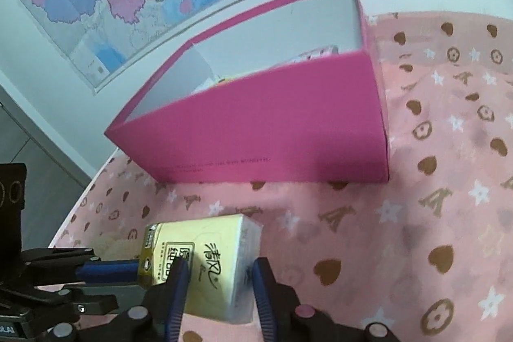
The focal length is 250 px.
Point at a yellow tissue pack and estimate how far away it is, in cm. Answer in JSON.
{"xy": [220, 248], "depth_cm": 11.6}
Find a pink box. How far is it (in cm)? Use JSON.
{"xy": [311, 119], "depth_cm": 14.3}
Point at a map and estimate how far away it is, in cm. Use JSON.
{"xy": [102, 3], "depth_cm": 37.3}
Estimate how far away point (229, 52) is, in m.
0.359
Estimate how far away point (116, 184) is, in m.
0.427
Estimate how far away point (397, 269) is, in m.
0.118
